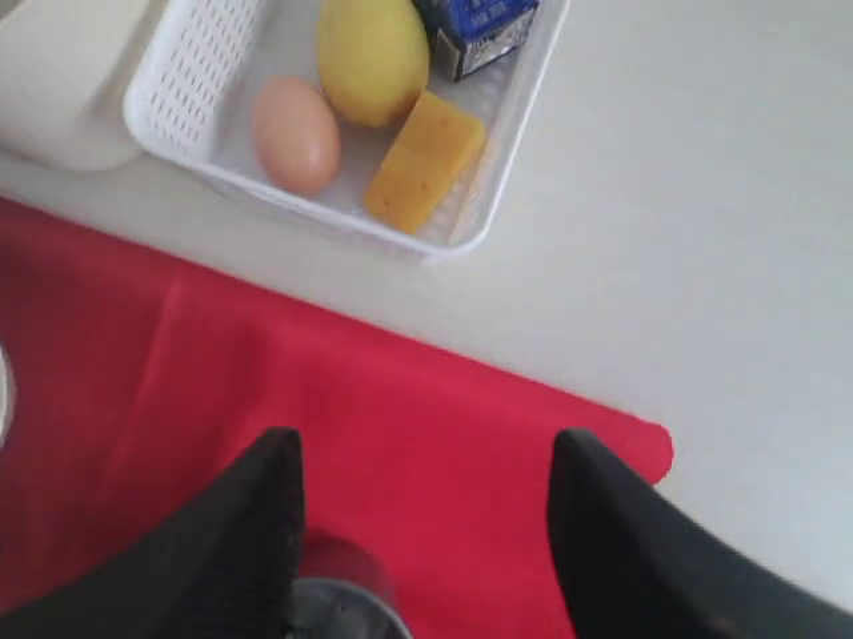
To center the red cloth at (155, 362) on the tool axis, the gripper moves 12.7 centimeters left and 6.7 centimeters down.
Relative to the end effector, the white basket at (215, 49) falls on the left.
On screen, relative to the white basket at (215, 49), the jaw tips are lower.
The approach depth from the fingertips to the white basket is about 22.0 centimeters.
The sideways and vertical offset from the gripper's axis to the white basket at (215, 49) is 9.3 centimeters left and 7.3 centimeters up.
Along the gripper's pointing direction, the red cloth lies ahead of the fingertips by 18.5 centimeters.
